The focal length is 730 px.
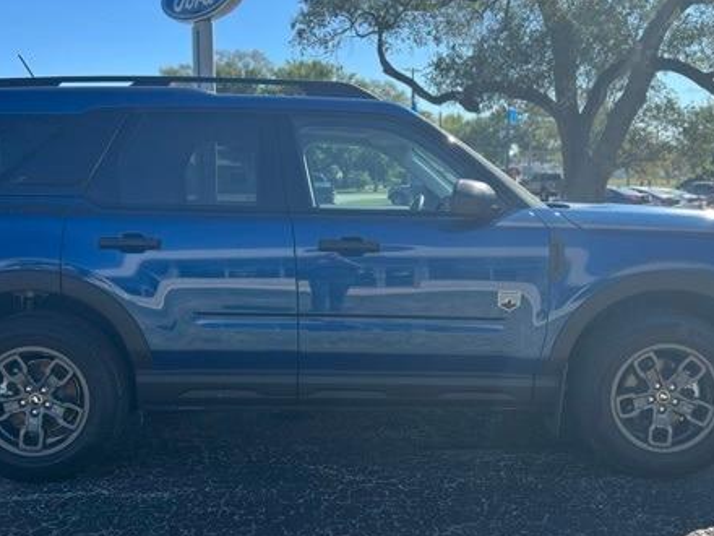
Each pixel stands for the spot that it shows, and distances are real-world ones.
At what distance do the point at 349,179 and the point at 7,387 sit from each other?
6.95ft

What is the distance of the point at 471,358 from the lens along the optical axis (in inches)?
150

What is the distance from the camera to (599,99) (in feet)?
52.4

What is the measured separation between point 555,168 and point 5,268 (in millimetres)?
67152

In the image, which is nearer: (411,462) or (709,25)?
(411,462)

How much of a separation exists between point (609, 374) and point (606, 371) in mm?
26

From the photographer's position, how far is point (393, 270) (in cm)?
370

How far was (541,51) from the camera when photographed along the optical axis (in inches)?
630

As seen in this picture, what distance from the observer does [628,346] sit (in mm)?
3837

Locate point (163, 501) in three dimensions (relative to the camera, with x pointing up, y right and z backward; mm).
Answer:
(-1156, -964, -3599)

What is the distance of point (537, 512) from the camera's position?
141 inches

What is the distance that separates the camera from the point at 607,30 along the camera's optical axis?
1524 cm

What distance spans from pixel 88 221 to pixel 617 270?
2731 millimetres

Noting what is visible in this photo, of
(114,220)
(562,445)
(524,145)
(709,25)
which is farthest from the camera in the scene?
(524,145)

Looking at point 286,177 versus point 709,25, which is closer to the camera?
point 286,177

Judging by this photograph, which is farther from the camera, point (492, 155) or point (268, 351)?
point (492, 155)

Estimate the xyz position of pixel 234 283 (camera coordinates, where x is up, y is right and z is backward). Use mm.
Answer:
(-78, -626, -3689)

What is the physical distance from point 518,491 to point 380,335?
42.2 inches

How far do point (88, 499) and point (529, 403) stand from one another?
2.31 m

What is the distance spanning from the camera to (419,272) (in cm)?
371

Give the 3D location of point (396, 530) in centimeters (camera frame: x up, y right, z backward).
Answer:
(-120, 18, -336)

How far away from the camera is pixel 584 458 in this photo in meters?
4.21

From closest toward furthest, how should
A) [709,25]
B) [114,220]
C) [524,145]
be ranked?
[114,220], [709,25], [524,145]
